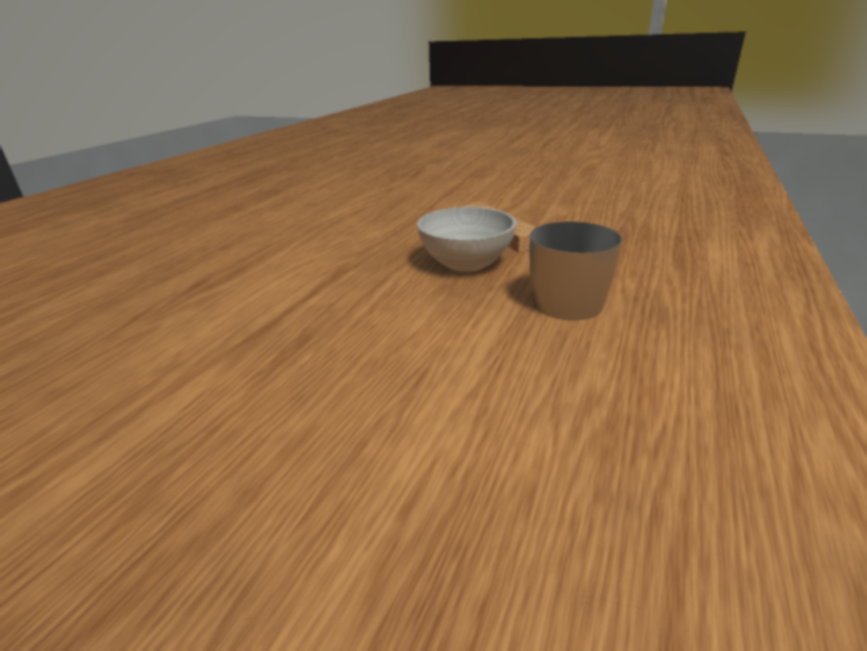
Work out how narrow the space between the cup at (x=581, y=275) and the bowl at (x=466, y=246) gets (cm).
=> 3.5
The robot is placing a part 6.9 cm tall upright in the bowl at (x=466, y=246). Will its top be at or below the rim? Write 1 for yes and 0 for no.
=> 0
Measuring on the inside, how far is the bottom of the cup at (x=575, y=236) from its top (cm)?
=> 4.6
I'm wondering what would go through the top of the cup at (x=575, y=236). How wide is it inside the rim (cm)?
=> 6.1
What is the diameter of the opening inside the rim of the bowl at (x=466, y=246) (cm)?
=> 7.9
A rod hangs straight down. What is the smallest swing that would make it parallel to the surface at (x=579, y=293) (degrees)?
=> 7
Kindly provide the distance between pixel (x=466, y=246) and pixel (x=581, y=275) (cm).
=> 10.0
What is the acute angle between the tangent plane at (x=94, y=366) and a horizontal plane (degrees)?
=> 0
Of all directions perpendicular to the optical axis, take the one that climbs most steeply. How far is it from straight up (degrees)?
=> 30
